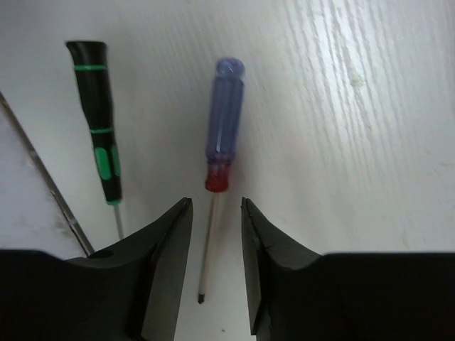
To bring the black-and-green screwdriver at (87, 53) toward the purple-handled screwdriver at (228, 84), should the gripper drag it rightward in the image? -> Yes
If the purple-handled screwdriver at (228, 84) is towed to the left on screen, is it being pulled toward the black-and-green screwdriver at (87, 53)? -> Yes
